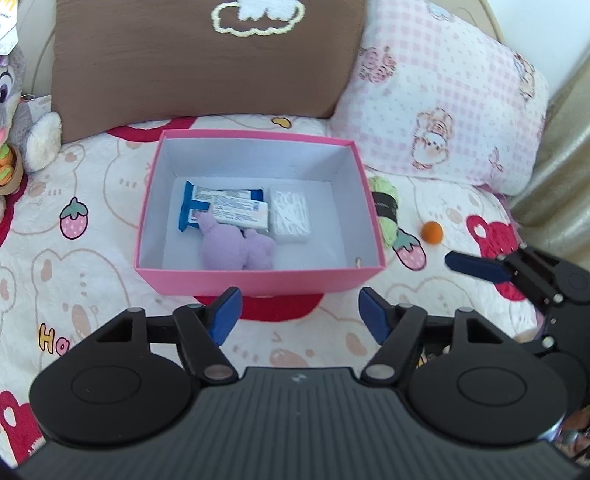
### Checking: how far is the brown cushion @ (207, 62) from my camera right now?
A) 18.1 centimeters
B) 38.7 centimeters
B) 38.7 centimeters

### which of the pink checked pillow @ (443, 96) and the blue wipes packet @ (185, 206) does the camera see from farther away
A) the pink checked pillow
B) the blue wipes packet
A) the pink checked pillow

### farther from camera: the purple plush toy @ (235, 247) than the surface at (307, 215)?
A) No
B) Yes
A) No

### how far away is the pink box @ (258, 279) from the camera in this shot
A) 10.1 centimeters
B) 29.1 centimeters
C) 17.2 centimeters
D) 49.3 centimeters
B) 29.1 centimeters

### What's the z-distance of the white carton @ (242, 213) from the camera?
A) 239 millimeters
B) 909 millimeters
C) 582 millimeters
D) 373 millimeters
D) 373 millimeters

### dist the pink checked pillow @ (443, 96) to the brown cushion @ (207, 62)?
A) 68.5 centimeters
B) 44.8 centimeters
B) 44.8 centimeters

